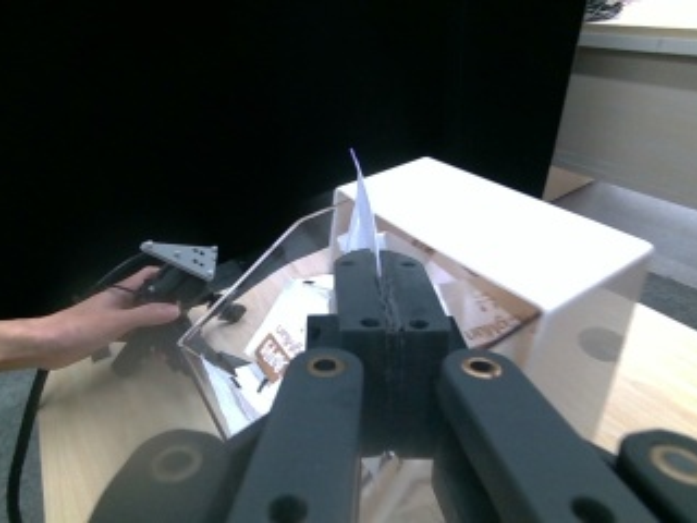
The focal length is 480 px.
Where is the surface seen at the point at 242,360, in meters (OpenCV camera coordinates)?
(-0.059, 0.055, 0.263)

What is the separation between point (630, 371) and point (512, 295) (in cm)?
36.5

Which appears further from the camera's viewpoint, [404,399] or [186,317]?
[186,317]

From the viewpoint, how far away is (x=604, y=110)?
65.55 inches

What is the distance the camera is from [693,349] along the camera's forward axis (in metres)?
0.474

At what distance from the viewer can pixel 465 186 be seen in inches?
9.89

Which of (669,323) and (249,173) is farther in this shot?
(249,173)

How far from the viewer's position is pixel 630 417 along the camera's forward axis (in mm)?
416

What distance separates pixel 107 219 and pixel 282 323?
1.605ft

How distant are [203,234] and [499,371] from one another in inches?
27.96

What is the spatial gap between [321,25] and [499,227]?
0.630 m

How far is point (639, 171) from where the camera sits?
65.05 inches

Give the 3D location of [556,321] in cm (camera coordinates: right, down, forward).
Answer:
(7.3, 2.1, 17.0)

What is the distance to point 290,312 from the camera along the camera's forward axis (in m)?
0.254

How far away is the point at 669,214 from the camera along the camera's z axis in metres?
1.896

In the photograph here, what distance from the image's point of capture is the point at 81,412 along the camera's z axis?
47.4 centimetres

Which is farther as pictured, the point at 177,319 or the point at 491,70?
the point at 491,70

